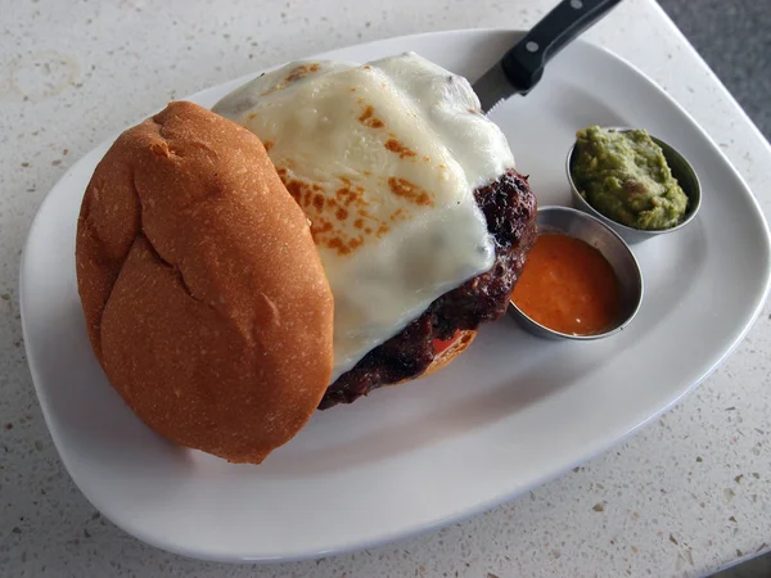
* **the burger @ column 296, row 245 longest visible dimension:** 5.9 in
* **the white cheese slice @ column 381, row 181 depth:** 13.7 in
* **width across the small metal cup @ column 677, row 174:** 2.2 in
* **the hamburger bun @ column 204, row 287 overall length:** 4.4 in
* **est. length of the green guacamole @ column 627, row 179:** 2.3 in
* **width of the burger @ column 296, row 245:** 4.2 in
